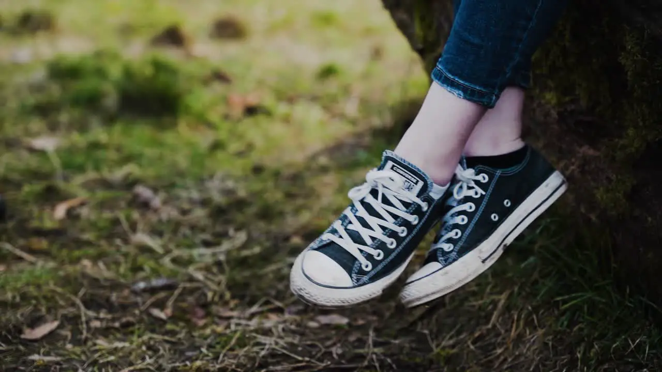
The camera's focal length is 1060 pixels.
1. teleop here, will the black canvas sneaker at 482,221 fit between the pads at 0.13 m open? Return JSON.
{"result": true}
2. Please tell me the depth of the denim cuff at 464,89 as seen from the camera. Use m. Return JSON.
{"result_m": 1.22}
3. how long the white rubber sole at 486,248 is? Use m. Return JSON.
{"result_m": 0.25}
